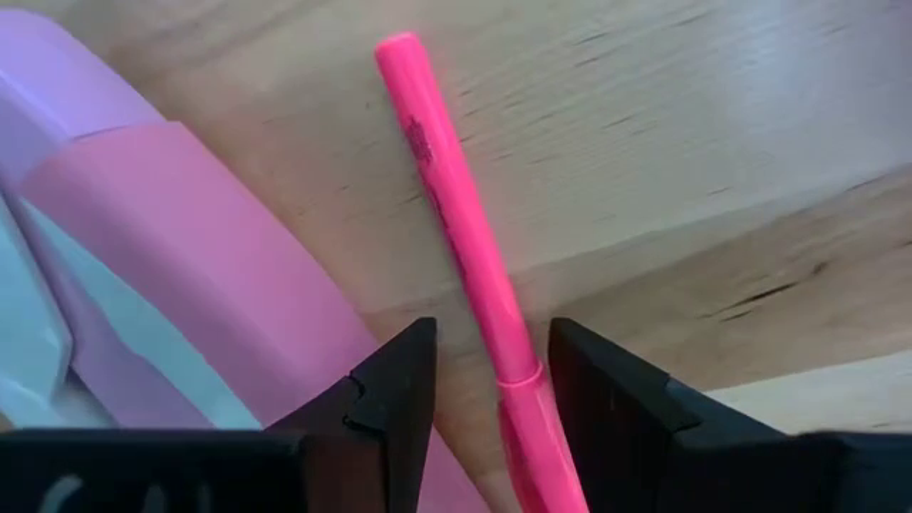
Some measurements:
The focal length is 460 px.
Prompt: Can you tell me the distance from the gripper's fingers to the pink pen at x=465, y=235 in m? Roughly is fine. Format: JSON
Response: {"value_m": 0.03}

